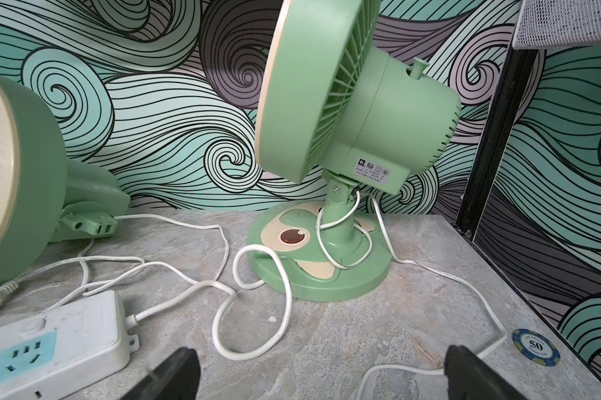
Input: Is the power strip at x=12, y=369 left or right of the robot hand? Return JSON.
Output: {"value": "left"}
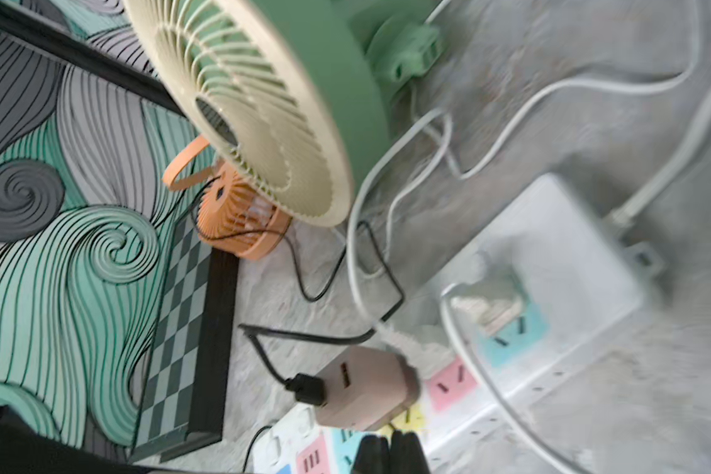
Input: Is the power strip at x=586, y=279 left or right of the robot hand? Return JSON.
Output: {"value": "right"}
